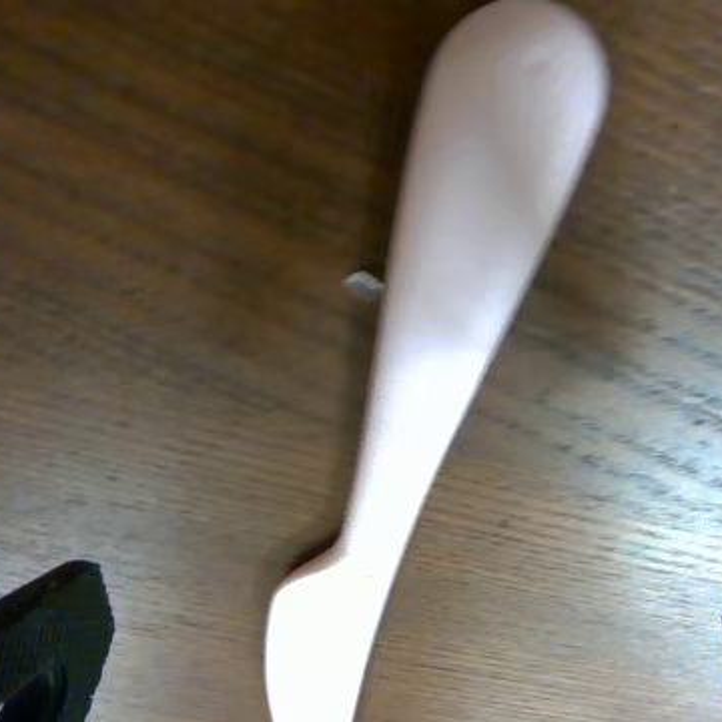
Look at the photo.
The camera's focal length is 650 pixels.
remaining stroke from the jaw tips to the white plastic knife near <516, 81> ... 17 millimeters.
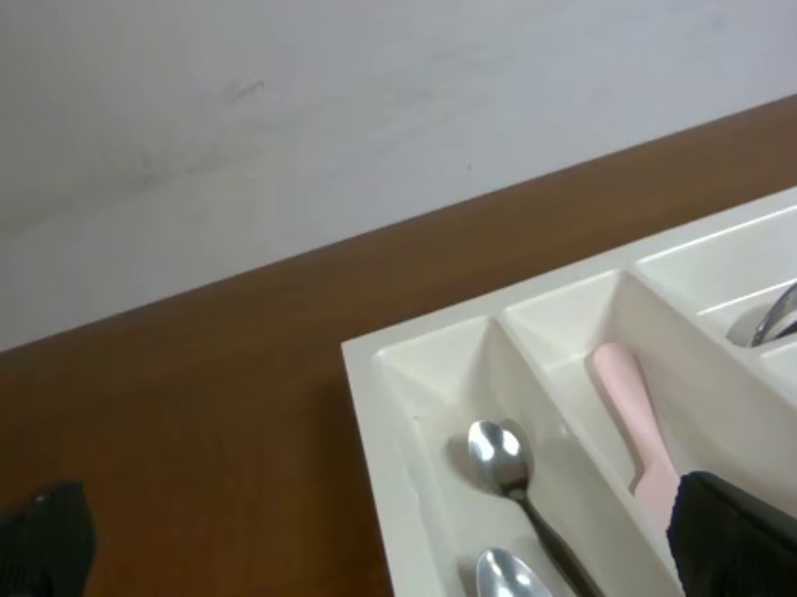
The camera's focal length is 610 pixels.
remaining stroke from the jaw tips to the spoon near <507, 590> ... 92 millimeters.
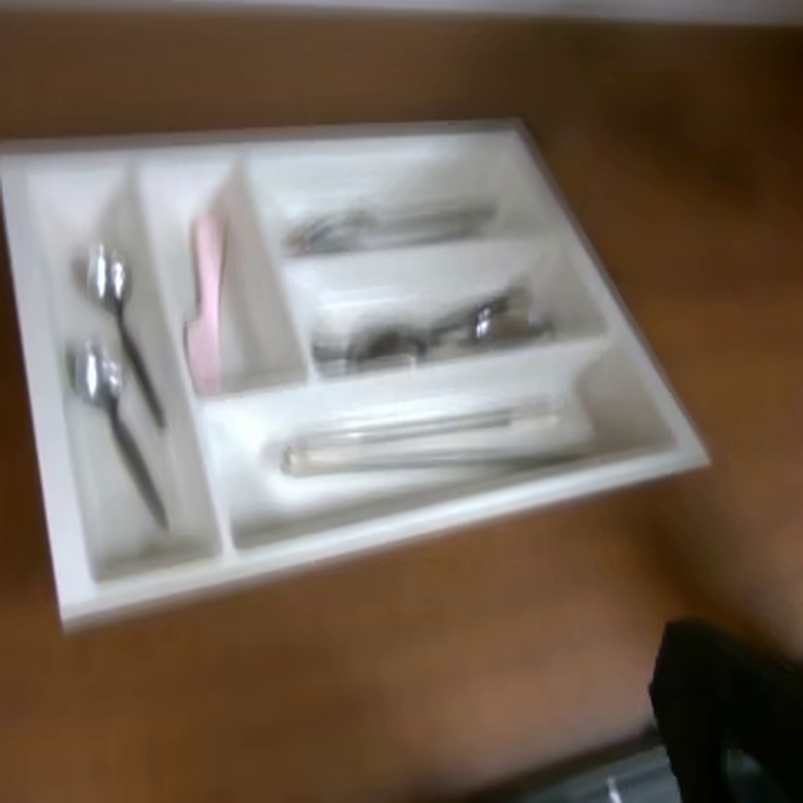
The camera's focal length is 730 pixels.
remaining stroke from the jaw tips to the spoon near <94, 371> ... 367 millimeters.
